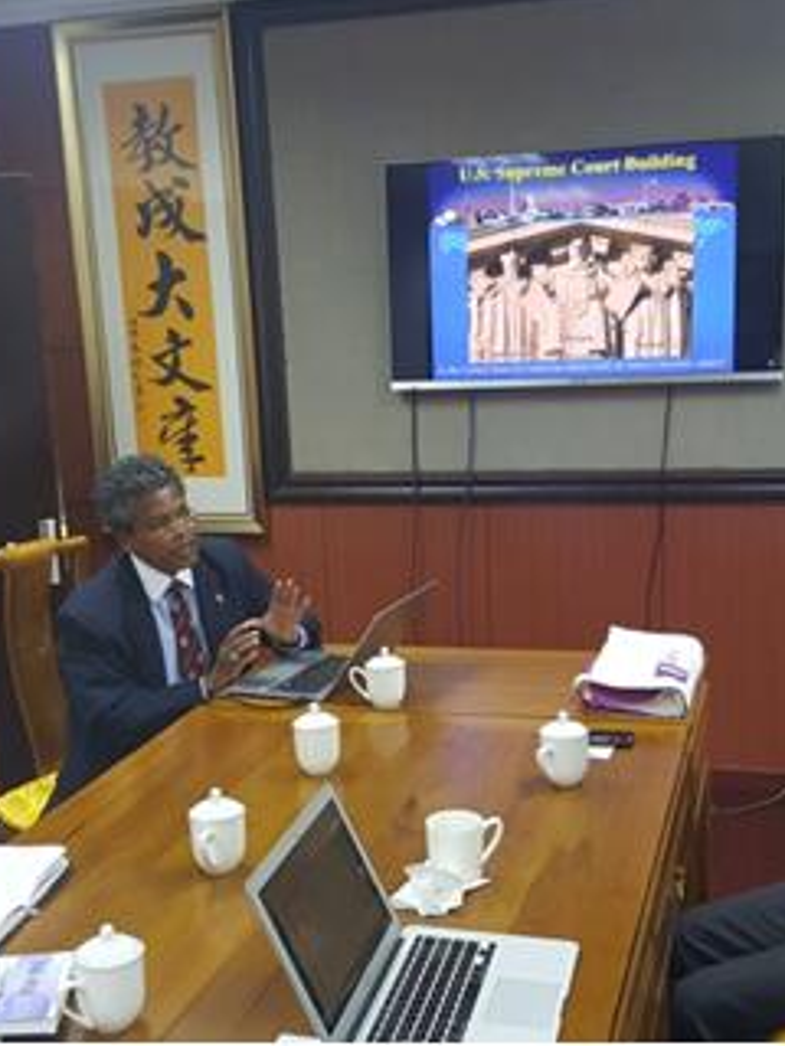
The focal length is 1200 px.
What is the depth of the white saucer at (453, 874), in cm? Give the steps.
Edges: (407, 868), (489, 883)
True size ≈ 10.7 cm
Size in pixels = √((489 - 407)² + (883 - 868)²) = 83 px
Depth = focal length · true size / size in pixels = 1200 · 10.7 / 83 = 154.7 cm
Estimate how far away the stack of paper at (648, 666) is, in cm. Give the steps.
Edges: (576, 677), (703, 677)
True size ≈ 23.5 cm
Size in pixels = 703 - 576 = 127 px
Depth = focal length · true size / size in pixels = 1200 · 23.5 / 127 = 222.0 cm
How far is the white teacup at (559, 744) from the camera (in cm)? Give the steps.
Edges: (562, 710), (562, 788)
True size ≈ 11.7 cm
Size in pixels = 788 - 710 = 78 px
Depth = focal length · true size / size in pixels = 1200 · 11.7 / 78 = 180.0 cm
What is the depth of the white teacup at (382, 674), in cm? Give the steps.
Edges: (382, 647), (382, 710)
True size ≈ 11.5 cm
Size in pixels = 710 - 647 = 63 px
Depth = focal length · true size / size in pixels = 1200 · 11.5 / 63 = 219.0 cm
